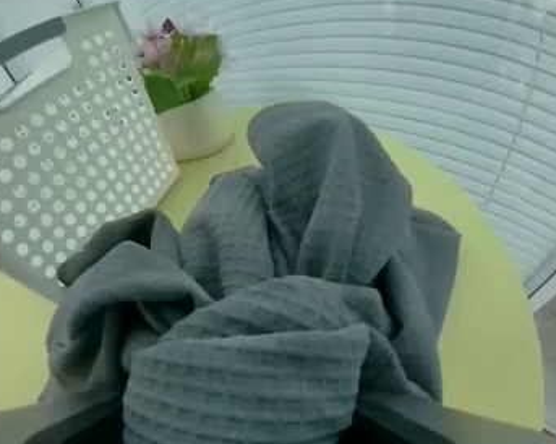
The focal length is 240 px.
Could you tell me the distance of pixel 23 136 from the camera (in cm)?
12.0

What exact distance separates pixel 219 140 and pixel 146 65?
138 mm

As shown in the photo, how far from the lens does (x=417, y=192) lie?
228 millimetres

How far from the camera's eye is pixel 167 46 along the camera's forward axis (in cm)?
26.0

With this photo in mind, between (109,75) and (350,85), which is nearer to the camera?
(109,75)

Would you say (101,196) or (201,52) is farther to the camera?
(201,52)

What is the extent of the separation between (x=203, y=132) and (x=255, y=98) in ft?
0.694

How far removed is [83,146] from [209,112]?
184 mm

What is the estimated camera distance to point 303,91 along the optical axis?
42.0 centimetres

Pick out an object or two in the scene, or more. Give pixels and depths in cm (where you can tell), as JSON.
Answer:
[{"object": "basket", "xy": [34, 141], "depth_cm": 13.0}, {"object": "grey garment", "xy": [252, 334]}, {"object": "small potted plant", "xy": [188, 91], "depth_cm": 29.8}]

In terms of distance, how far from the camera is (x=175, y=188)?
297 millimetres

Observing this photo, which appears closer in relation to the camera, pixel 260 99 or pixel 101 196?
pixel 101 196

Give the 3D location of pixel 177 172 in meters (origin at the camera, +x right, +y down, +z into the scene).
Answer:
(-0.132, -0.069, 0.310)

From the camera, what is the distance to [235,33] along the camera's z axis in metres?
0.397

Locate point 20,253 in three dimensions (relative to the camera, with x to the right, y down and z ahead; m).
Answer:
(-0.191, 0.016, 0.123)

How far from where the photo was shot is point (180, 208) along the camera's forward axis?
268mm

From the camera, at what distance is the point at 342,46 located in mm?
334

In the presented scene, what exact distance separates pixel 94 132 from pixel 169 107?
0.136 metres
